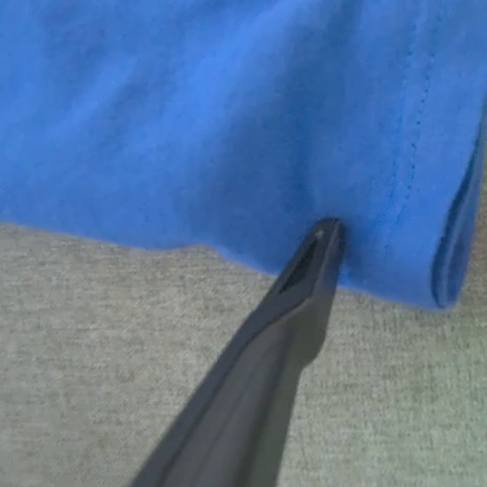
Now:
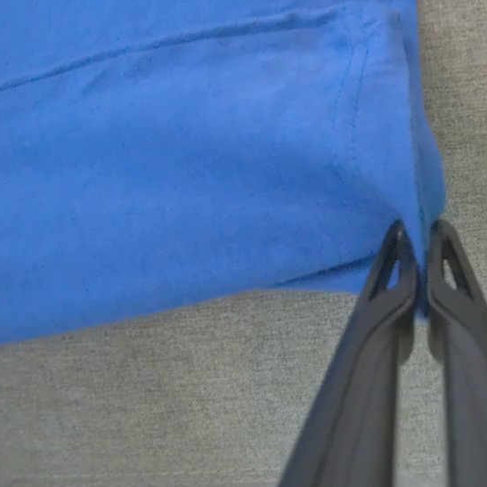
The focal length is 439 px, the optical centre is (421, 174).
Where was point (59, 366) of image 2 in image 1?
[5, 452]
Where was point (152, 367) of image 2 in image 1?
[127, 467]
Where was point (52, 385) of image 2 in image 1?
[0, 475]
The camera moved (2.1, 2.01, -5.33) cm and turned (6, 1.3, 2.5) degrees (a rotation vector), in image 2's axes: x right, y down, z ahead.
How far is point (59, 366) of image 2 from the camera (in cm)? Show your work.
In image 1: (5, 452)
Lens distortion: too large to triangulate
Depth ~ 15.0 cm
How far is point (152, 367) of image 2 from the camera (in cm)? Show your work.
In image 1: (127, 467)
Lens distortion: too large to triangulate
Depth ~ 14.9 cm
